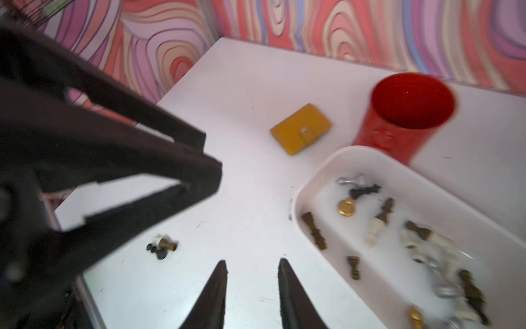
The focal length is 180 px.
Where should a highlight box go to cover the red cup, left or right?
right
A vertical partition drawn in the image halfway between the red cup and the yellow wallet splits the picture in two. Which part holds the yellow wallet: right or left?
left
